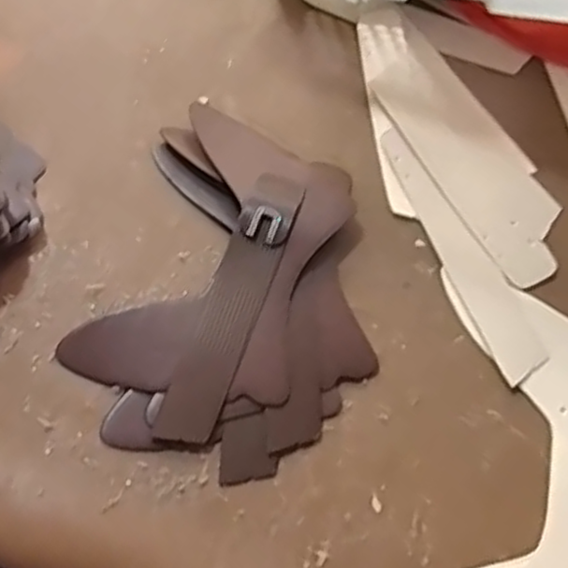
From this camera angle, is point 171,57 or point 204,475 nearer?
point 204,475

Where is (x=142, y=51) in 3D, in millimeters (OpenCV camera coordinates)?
(-107, -177, 478)

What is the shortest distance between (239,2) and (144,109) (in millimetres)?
125

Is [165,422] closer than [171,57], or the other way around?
[165,422]

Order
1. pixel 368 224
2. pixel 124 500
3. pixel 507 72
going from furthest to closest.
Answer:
pixel 507 72, pixel 368 224, pixel 124 500

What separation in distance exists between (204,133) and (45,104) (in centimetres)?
12.4

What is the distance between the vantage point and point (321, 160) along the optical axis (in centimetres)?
46.7

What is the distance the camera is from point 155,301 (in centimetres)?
42.1

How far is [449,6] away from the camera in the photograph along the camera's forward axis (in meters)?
0.489

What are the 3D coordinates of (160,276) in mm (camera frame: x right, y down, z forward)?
(-81, -6, 427)

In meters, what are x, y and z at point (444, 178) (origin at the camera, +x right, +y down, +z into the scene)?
(0.105, -0.075, 0.472)

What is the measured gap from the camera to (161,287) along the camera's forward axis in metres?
0.425

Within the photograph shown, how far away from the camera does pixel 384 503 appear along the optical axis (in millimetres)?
404

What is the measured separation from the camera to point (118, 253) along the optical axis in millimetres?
428

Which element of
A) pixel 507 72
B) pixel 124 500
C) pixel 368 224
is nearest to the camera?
pixel 124 500

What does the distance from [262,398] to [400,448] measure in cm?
8.0

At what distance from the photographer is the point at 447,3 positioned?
1.590ft

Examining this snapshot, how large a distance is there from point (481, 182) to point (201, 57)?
0.216 m

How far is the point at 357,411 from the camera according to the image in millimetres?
418

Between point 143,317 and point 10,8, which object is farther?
point 10,8

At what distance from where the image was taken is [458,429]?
0.421 meters

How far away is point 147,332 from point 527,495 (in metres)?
0.222

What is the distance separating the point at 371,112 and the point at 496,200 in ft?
0.330
